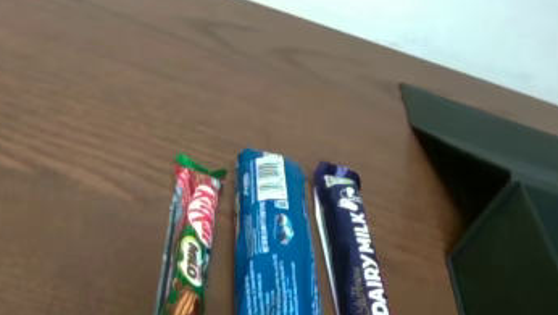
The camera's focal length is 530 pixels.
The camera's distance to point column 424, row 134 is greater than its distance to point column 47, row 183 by 7.3 inches.
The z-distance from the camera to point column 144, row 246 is 11.5 inches.
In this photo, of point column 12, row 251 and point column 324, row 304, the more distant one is point column 324, row 304.
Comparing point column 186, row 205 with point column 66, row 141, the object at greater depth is point column 66, row 141.
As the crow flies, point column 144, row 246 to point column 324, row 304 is 4.3 inches.
